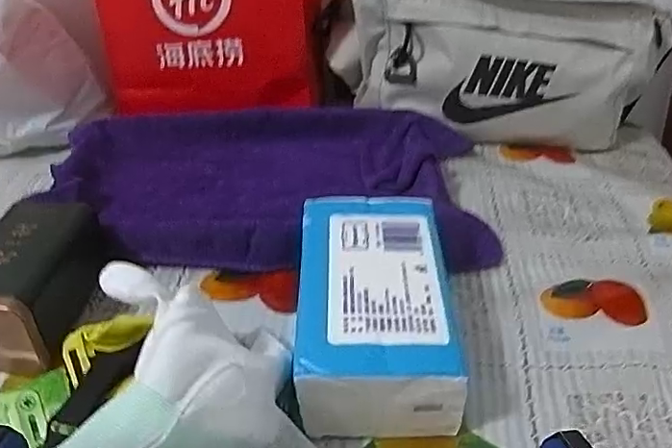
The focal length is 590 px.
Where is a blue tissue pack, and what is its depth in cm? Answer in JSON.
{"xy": [380, 364], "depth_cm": 29.1}
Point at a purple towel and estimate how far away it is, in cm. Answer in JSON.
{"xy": [210, 186], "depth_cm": 54.0}
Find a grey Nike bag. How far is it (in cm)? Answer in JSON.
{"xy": [509, 57], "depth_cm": 53.0}
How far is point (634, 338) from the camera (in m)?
0.355
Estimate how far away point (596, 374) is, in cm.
33.7
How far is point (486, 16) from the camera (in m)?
0.526
